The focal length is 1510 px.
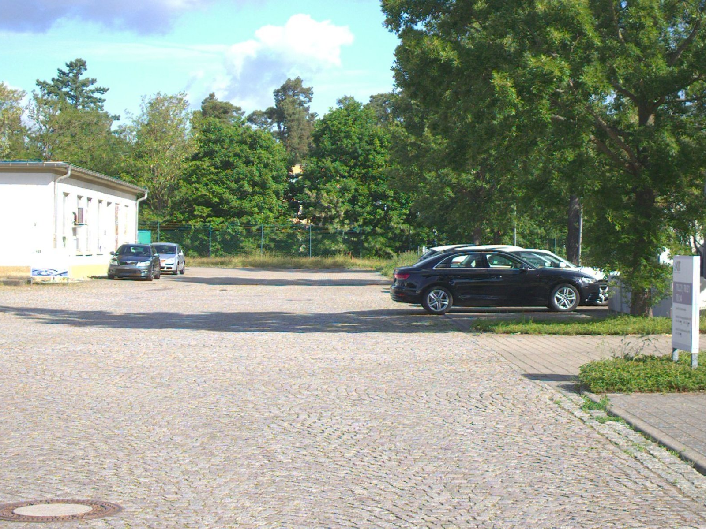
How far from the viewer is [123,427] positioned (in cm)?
1288

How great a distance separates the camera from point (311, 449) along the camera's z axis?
37.8 ft

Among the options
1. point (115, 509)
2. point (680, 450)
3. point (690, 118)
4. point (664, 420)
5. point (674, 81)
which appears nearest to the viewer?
point (115, 509)

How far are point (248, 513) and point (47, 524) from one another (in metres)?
1.17

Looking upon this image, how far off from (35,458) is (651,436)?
495 cm

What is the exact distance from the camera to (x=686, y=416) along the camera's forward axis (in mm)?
13520

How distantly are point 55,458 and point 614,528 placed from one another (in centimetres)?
448

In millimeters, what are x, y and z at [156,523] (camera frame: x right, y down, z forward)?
(-1098, 1442, 8454)

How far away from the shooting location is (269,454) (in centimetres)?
1132

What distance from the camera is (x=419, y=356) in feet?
68.4

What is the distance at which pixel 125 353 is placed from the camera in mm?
21139

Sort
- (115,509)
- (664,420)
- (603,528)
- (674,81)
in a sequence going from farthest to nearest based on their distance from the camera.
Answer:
1. (674,81)
2. (664,420)
3. (115,509)
4. (603,528)

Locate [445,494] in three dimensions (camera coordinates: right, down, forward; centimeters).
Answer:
(58, 143, 947)

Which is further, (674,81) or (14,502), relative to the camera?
(674,81)

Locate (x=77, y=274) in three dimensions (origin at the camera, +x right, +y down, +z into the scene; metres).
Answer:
(-9.56, 0.34, 52.40)

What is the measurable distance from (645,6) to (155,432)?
46.4ft

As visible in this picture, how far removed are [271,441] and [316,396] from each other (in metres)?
3.50

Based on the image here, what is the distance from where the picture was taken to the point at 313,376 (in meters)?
17.8

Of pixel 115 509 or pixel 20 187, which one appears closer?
pixel 115 509

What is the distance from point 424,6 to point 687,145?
206 inches

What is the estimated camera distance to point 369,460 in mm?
11068

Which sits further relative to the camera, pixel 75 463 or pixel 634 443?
pixel 634 443

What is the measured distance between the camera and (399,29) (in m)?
26.1
